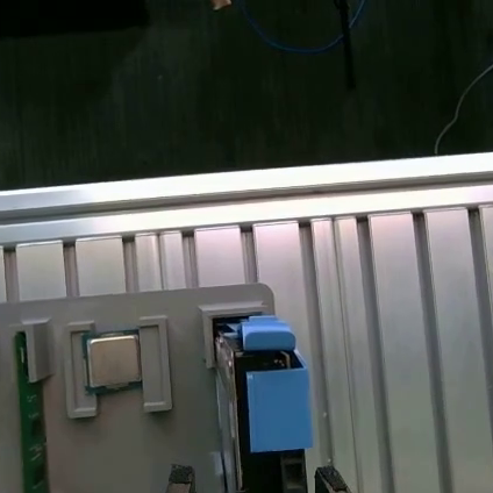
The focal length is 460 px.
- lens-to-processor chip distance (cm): 28.6
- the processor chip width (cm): 3.1
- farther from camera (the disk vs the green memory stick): green memory stick
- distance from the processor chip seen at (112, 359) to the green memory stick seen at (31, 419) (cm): 5.9
